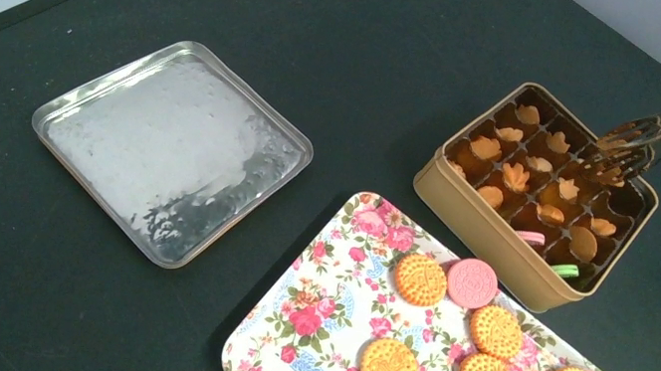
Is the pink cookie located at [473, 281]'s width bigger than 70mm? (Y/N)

N

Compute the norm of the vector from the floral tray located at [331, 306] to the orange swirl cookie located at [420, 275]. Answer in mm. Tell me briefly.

Around 86mm.

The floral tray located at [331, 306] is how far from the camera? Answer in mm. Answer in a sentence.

It's about 363mm away.

